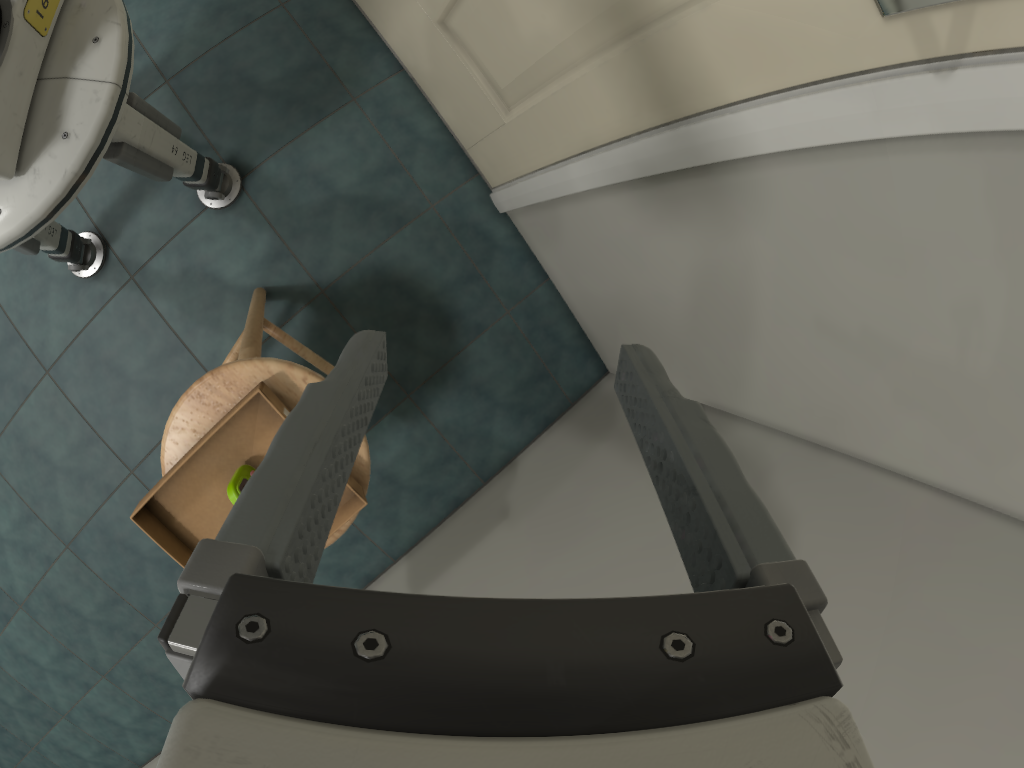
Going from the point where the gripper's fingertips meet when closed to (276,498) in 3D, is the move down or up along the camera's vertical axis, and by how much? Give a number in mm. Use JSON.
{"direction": "down", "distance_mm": 29}

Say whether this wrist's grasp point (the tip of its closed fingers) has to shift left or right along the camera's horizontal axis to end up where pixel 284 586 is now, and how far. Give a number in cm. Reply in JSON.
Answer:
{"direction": "left", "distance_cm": 2.7}

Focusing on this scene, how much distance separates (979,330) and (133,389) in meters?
1.37

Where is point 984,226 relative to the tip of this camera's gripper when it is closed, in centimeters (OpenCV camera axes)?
(41.2, -12.8, 12.3)

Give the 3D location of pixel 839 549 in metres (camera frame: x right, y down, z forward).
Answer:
(0.453, 0.229, 0.580)

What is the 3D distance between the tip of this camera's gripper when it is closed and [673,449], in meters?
0.07

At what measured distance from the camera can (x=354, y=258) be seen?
40.00 inches

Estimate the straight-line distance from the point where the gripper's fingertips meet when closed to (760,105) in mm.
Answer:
445

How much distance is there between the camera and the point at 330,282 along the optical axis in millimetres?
1007

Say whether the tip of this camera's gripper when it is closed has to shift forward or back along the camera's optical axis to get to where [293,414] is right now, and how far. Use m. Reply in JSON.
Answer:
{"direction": "back", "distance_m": 0.055}

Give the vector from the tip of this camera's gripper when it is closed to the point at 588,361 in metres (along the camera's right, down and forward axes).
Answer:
(0.198, -0.049, 1.121)

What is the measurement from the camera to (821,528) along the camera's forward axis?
62.4 cm

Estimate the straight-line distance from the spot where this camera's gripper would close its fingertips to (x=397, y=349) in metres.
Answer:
0.96

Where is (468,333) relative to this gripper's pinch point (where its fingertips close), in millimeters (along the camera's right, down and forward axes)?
(-96, -107, 982)

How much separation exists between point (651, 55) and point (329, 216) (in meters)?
0.73

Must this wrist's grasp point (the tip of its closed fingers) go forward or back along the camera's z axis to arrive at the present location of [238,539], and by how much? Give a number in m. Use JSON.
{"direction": "back", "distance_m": 0.092}

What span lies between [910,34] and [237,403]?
789mm

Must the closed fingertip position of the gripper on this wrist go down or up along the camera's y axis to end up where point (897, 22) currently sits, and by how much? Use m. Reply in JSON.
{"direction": "up", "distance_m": 0.272}

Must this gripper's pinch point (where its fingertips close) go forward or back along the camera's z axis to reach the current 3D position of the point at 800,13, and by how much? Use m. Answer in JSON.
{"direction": "forward", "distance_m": 0.139}

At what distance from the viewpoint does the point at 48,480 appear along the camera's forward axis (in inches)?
31.87
